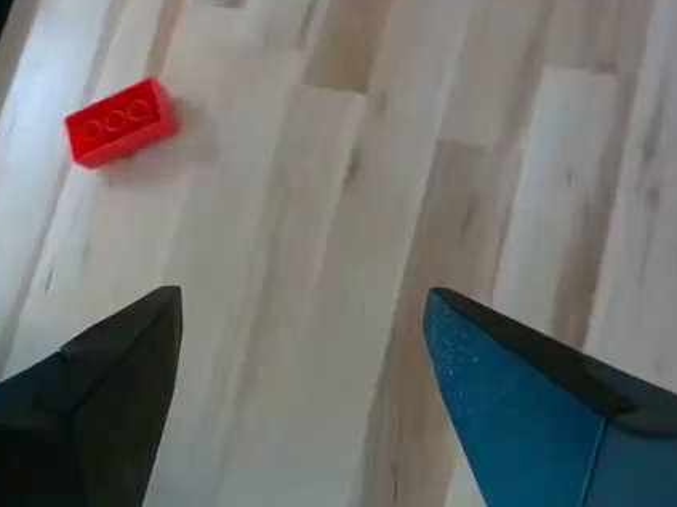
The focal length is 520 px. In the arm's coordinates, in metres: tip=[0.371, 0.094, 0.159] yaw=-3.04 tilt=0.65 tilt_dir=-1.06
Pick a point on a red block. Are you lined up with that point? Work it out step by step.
Red block: at (125, 122)
Going straight down, the gripper lands at: (382, 334)
Offset right in the picture ≈ -0.144 m
Offset up in the picture ≈ 0.128 m
Picture right, in the arm's axes = (cos(yaw), sin(yaw)) = (cos(-3.04), sin(-3.04)) = (-0.995, -0.101)
Picture up, in the arm's axes = (-sin(yaw), cos(yaw)) = (0.101, -0.995)
Move = offset right · picture right + offset up · picture up = -0.144 · (-0.995, -0.101) + 0.128 · (0.101, -0.995) = (0.156, -0.113) m
New position = tip + move = (0.371, 0.094) + (0.156, -0.113) = (0.527, -0.019) m
Distance to move = √(0.156² + (-0.113)²) = 0.193 m
Lined up (within 0.02 m)? 0.193 ≥ 0.02, so no
